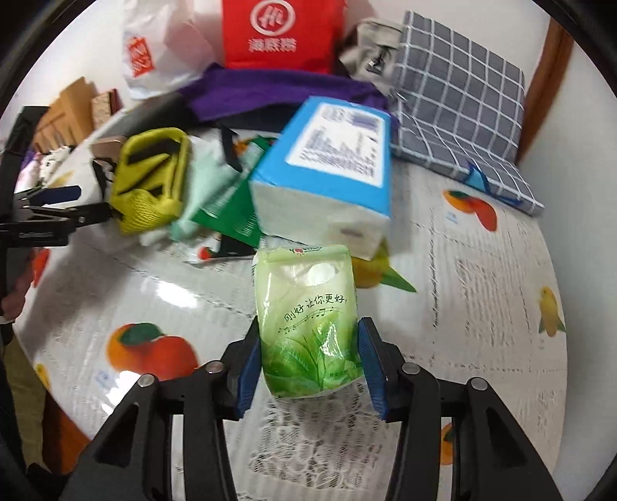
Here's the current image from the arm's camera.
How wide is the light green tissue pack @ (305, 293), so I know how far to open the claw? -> 4.3 centimeters
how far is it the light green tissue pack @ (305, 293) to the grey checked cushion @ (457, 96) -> 40.6 centimeters
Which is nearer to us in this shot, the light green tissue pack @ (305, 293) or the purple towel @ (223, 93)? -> the light green tissue pack
